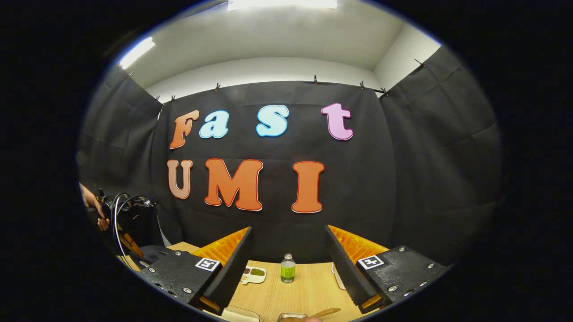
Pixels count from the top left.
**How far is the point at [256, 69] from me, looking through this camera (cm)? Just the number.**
178.2

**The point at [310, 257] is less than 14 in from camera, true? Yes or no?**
No.

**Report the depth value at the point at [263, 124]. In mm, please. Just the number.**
774

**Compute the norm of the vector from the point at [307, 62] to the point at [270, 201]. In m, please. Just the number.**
2.577

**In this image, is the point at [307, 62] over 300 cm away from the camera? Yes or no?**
No.

